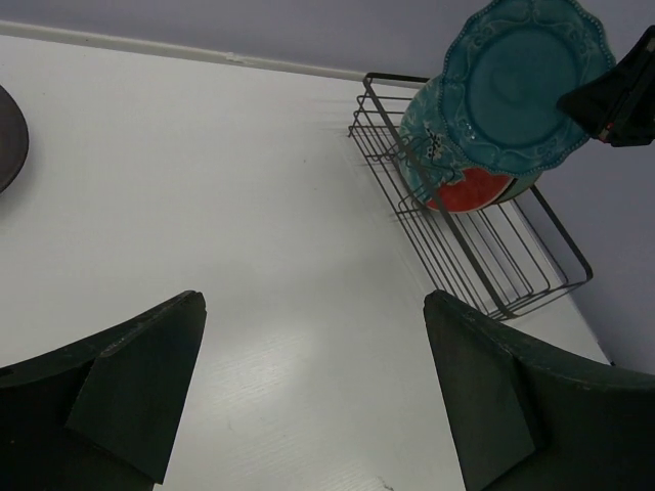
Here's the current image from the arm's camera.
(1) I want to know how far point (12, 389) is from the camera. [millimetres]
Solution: 60
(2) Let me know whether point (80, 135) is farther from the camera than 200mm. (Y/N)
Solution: Y
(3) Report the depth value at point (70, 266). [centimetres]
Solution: 37.5
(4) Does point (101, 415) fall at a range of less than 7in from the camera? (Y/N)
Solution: Y
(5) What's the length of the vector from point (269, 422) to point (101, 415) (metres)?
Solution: 0.335
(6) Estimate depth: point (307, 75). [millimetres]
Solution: 701
